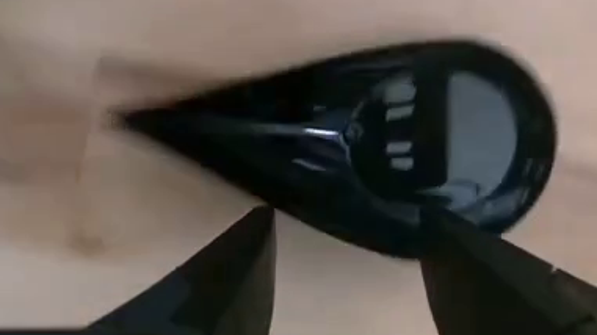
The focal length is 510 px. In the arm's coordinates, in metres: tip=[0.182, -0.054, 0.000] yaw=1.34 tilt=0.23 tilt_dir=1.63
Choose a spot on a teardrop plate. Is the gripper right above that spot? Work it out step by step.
Teardrop plate: pixel (378, 147)
Spot straight below the gripper: (341, 218)
Error right in the image ≈ 0.008 m
Error up in the image ≈ 0.016 m
Image right, in the arm's axes = (cos(yaw), sin(yaw)) = (cos(1.34), sin(1.34)) = (0.229, 0.973)
Image up, in the arm's axes = (-sin(yaw), cos(yaw)) = (-0.973, 0.229)
Move = error right × image right + error up × image up = 0.008 × (0.229, 0.973) + 0.016 × (-0.973, 0.229) = (-0.014, 0.011) m
New position = tip + move = (0.182, -0.054) + (-0.014, 0.011) = (0.168, -0.043) m
Distance to move = √((-0.014)² + 0.011²) = 0.018 m
Lined up (within 0.02 m)? 0.018 < 0.02, so yes
